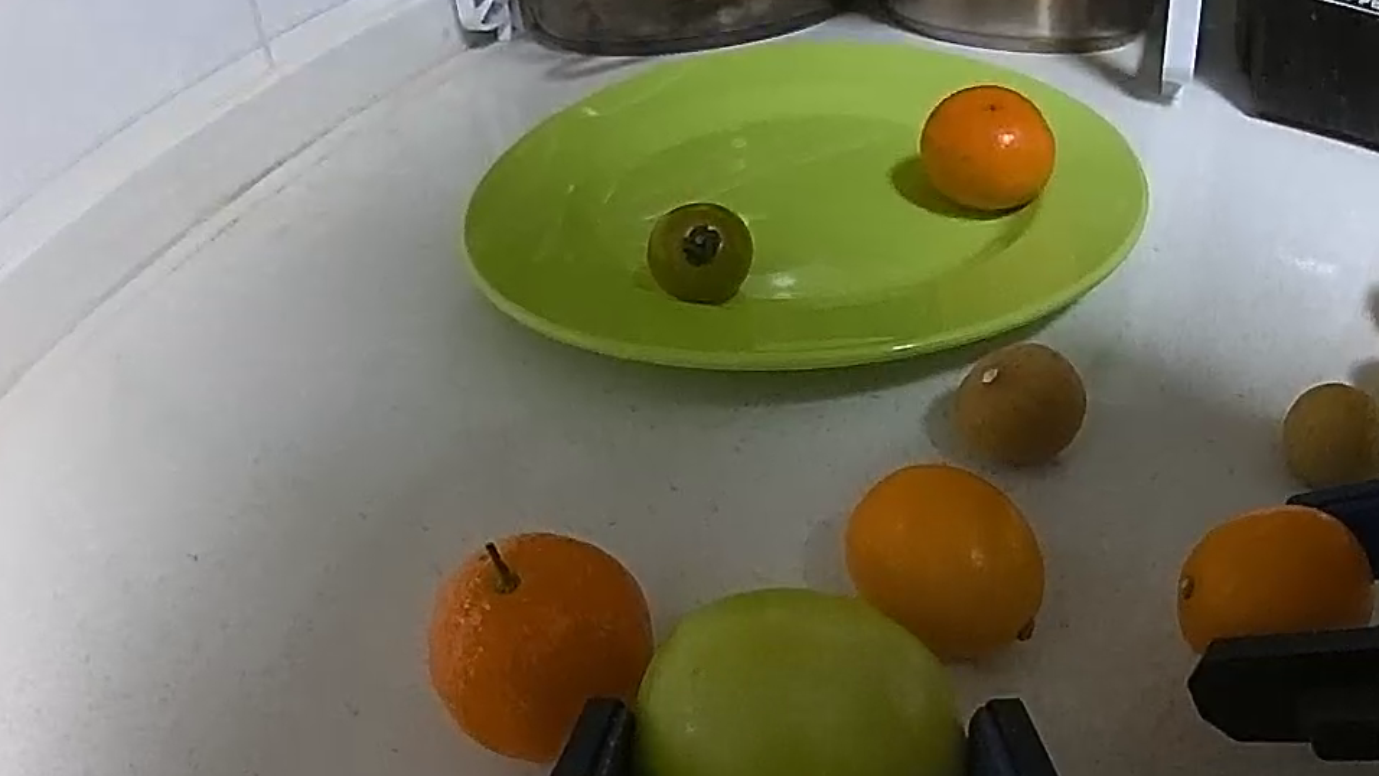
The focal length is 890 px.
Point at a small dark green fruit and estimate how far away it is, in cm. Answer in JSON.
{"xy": [698, 251], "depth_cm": 22.2}
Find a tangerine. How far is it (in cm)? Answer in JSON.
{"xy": [987, 150], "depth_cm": 24.7}
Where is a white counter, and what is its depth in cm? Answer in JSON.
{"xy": [91, 380], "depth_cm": 26.3}
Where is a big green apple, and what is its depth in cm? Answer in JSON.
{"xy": [796, 749], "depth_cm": 10.5}
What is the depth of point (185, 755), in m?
0.156
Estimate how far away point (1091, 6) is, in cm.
37.5
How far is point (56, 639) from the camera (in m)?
0.178
